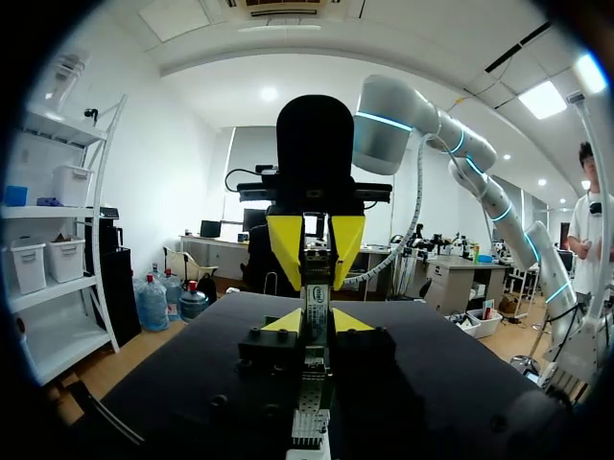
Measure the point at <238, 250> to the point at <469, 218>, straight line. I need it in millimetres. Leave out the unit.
3776
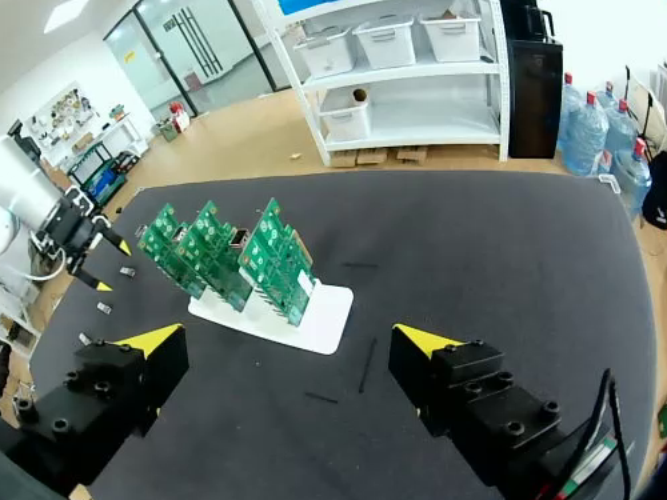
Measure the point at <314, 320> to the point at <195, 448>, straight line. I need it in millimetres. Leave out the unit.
213
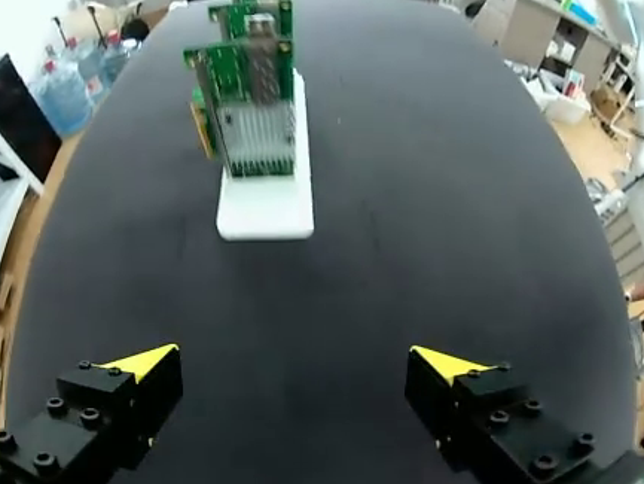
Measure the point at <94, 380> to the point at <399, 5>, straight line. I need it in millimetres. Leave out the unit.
780
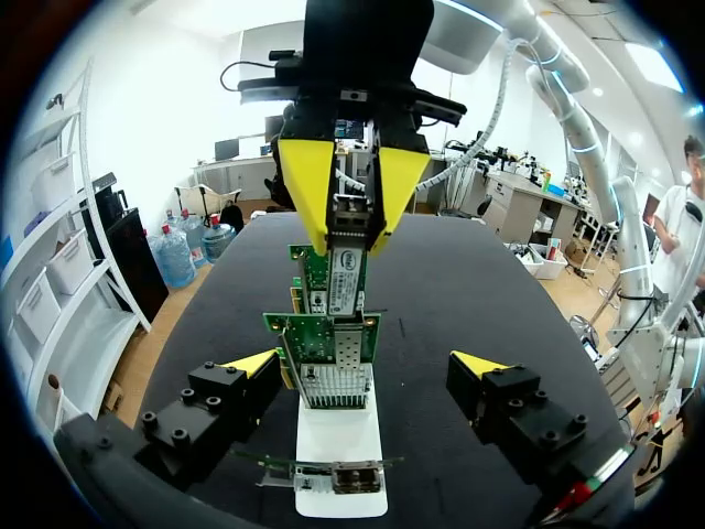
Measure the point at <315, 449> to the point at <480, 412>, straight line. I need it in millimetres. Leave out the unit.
178
